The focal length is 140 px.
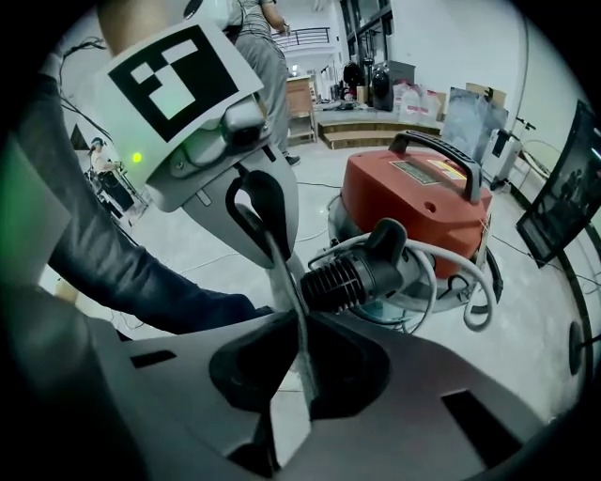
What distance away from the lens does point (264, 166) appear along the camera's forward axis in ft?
0.354

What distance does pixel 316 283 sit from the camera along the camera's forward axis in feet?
0.426

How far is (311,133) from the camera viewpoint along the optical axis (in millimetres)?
1483

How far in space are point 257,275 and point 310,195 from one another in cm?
57.9

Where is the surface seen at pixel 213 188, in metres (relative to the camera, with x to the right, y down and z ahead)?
(-0.068, -0.040, 0.092)

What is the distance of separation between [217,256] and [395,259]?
0.814 meters

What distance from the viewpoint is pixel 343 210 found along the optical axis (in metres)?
0.201

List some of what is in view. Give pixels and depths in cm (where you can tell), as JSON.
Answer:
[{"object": "vacuum cleaner", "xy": [423, 203], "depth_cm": 10.2}, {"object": "white cable", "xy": [454, 256]}]

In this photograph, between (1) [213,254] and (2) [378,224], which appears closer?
(2) [378,224]

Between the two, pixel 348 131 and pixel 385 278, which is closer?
pixel 385 278

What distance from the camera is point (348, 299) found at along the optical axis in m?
0.121

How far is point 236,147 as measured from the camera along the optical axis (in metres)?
0.088

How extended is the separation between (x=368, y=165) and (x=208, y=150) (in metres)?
0.162

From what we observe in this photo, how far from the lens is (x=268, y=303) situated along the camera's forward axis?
520 mm

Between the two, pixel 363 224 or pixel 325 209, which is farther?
pixel 325 209

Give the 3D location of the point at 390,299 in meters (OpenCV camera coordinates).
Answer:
(0.111, 0.074, 0.157)

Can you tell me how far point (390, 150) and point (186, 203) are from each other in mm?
267

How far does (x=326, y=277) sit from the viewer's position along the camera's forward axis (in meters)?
0.130
